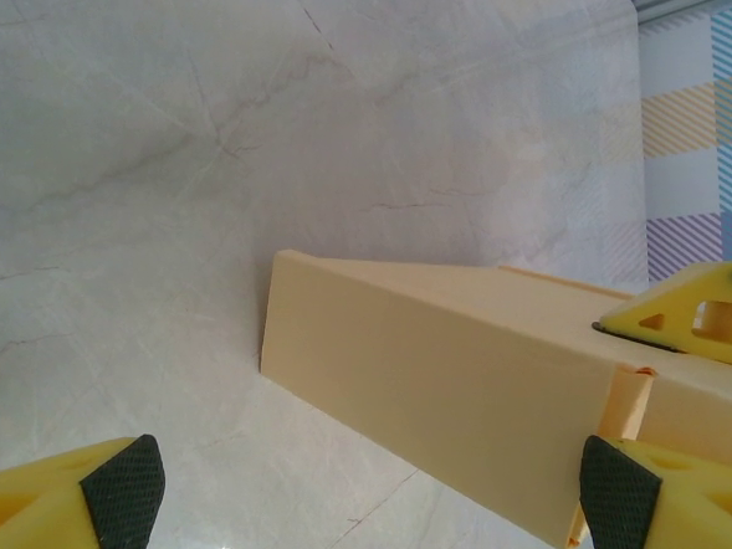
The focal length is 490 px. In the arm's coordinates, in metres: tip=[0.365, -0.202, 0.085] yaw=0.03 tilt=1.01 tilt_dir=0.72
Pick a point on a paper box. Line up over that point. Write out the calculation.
Paper box: pixel (434, 378)
Going straight down, the gripper lands at: (178, 424)
Error right in the image ≈ 0.026 m
Error up in the image ≈ 0.014 m
Image right, in the arm's axes = (cos(yaw), sin(yaw)) = (cos(0.03), sin(0.03)) = (1.000, 0.030)
Image up, in the arm's axes = (-sin(yaw), cos(yaw)) = (-0.030, 1.000)
Move = error right × image right + error up × image up = 0.026 × (1.000, 0.030) + 0.014 × (-0.030, 1.000) = (0.026, 0.015) m
Goal = tip + move = (0.365, -0.202) + (0.026, 0.015) = (0.391, -0.187) m
Distance to move = √(0.026² + 0.015²) = 0.030 m
Lined up before the move (within 0.02 m)? 0.030 ≥ 0.02, so no
